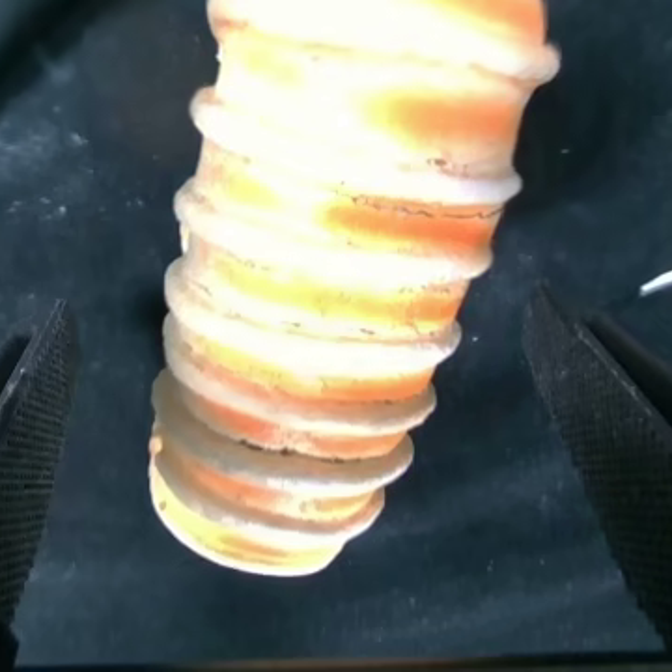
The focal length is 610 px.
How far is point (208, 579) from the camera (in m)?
0.188
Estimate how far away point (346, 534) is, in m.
0.135
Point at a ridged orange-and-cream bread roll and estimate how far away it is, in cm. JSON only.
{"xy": [351, 187], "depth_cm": 9.6}
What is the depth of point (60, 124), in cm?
13.1
